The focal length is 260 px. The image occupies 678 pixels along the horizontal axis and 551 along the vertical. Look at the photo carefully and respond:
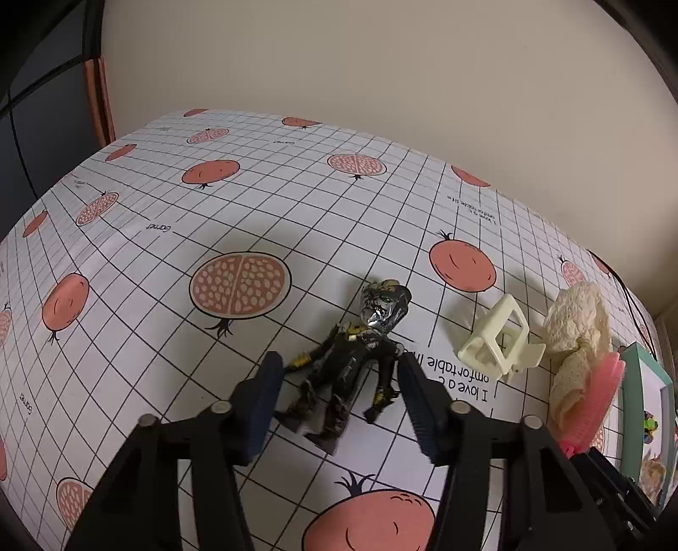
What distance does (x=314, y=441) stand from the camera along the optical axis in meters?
0.104

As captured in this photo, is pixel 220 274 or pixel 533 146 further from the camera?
pixel 533 146

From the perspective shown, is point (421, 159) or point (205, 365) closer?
point (205, 365)

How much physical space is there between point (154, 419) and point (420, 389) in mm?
93

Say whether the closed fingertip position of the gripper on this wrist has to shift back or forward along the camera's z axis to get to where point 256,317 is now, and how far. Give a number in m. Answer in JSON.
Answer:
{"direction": "forward", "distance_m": 0.028}

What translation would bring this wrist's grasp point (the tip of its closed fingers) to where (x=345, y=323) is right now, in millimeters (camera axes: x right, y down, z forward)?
(5, -15, 33)

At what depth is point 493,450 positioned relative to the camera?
60mm

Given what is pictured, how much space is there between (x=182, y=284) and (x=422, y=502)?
0.685 ft

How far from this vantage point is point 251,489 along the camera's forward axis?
0.098 metres

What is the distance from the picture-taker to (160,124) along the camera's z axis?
0.390m

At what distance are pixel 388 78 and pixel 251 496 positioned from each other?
20.09 inches

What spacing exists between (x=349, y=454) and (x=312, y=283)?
0.113 metres

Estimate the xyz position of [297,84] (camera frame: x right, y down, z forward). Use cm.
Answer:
(-7.6, -38.4, 36.6)

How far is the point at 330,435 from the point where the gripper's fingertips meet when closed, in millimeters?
39

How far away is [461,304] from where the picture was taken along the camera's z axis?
0.185m

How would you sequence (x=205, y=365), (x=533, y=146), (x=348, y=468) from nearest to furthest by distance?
(x=348, y=468) → (x=205, y=365) → (x=533, y=146)

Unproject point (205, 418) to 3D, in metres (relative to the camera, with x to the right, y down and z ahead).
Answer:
(-0.041, 0.039, 0.067)

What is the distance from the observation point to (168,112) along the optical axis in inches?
17.80

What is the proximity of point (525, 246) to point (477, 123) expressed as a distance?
214 millimetres

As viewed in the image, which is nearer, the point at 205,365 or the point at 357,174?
the point at 205,365

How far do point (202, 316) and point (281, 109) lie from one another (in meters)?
0.438

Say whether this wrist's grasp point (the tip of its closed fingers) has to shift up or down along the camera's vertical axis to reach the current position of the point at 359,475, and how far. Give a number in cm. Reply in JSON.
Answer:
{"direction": "down", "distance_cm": 6.0}

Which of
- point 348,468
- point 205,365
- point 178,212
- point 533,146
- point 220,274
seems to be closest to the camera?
point 348,468

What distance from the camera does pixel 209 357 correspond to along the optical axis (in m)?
0.138

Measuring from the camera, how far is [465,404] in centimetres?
7.6

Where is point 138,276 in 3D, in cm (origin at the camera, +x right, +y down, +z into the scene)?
(-15.9, -1.2, 16.3)

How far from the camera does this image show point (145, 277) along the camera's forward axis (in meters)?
0.163
